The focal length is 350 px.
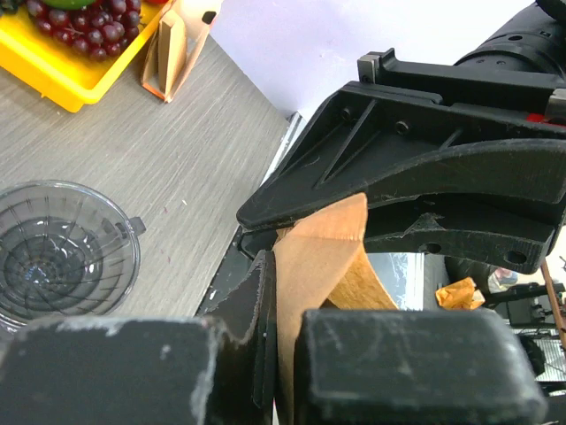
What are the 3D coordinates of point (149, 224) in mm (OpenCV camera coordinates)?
(-181, 14, 468)

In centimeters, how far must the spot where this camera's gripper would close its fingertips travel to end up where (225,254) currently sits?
40.4

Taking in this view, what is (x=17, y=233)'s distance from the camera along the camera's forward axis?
0.245 meters

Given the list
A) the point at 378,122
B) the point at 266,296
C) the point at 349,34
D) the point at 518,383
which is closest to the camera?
the point at 518,383

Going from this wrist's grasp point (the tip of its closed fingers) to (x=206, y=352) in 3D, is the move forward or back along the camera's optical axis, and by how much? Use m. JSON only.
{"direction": "back", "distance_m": 0.114}

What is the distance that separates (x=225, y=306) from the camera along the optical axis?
0.280 ft

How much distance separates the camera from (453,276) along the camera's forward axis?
325.3 centimetres

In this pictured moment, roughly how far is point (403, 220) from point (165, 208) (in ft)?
1.330

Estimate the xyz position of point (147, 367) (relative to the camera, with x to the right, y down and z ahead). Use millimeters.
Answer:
(-12, 14, 31)

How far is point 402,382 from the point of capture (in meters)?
0.031

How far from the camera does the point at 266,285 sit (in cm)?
10.2

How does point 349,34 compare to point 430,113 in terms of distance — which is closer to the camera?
point 430,113

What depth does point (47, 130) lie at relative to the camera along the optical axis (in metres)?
0.414

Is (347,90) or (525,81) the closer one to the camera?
(525,81)

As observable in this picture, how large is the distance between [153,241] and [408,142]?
39.5 centimetres

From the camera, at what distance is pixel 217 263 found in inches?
20.64

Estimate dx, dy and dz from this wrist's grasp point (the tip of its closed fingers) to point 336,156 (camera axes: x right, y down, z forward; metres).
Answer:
(0.026, -0.043, 0.001)

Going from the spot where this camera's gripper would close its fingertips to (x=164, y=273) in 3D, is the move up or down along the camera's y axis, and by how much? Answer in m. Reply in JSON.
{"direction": "down", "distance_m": 0.060}

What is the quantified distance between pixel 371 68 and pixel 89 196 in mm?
220

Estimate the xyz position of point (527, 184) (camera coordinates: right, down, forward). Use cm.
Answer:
(8.2, -1.0, 11.5)

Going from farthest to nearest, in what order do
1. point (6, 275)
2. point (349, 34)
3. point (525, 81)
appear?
point (349, 34), point (6, 275), point (525, 81)

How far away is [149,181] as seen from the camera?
1.607 ft

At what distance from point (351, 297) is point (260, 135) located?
637mm

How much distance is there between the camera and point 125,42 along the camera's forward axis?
488 millimetres

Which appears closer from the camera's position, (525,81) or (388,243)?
(525,81)

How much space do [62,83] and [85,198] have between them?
0.210 m

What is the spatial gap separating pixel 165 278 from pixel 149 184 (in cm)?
13.4
